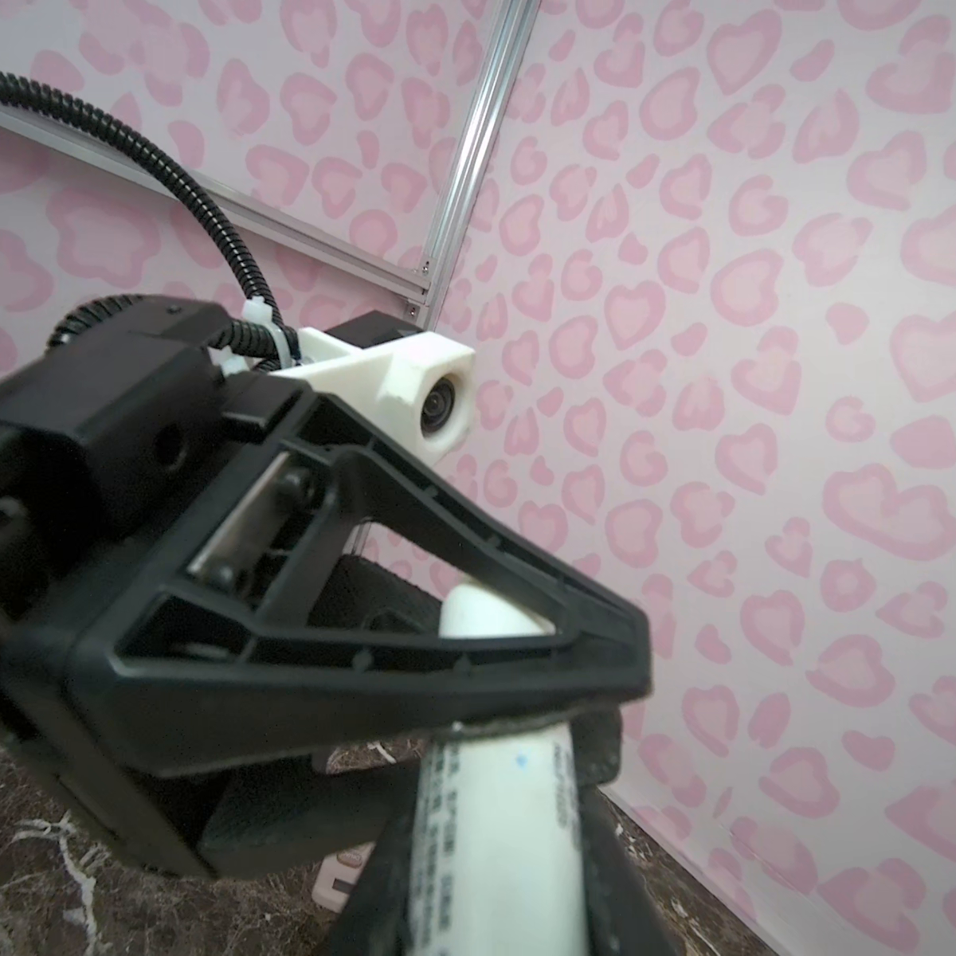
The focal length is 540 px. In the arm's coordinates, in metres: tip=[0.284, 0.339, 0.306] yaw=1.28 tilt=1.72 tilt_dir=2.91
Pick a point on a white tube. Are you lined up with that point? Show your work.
White tube: pixel (499, 898)
Going straight down, the gripper lands at: (486, 786)
Offset right in the picture ≈ -0.002 m
Offset up in the picture ≈ -0.025 m
Picture right, in the arm's axes = (cos(yaw), sin(yaw)) = (cos(1.28), sin(1.28)) = (0.287, 0.958)
Picture up, in the arm's axes = (-sin(yaw), cos(yaw)) = (-0.958, 0.287)
Move = offset right × picture right + offset up × picture up = -0.002 × (0.287, 0.958) + (-0.025) × (-0.958, 0.287) = (0.023, -0.009) m
Target = tip + move = (0.284, 0.339) + (0.023, -0.009) = (0.307, 0.330) m
Length of the move = √(0.023² + (-0.009)²) = 0.025 m
Lined up (within 0.02 m)? 0.025 ≥ 0.02, so no
